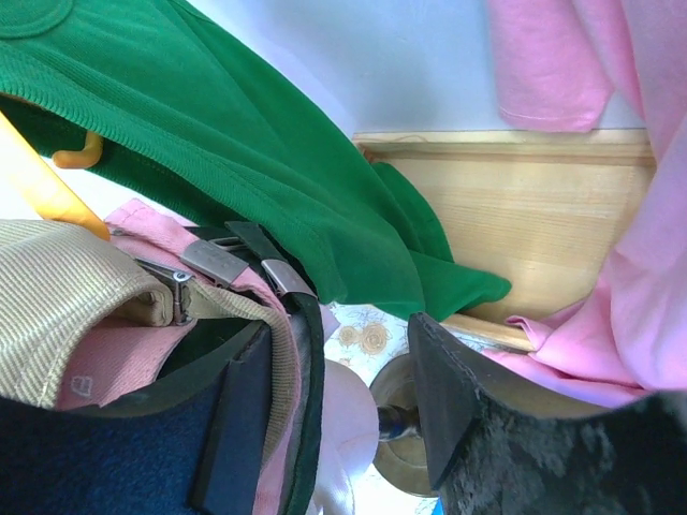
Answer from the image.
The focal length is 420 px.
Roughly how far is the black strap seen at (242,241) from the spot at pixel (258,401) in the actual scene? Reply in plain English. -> Between the black strap seen at (242,241) and the spot at pixel (258,401), the distance is 6.9 centimeters.
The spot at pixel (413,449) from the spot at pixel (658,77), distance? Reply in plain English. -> The actual distance between the spot at pixel (413,449) and the spot at pixel (658,77) is close to 39.8 centimeters.
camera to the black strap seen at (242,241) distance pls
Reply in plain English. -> The distance between the lens and the black strap seen at (242,241) is 16.2 centimeters.
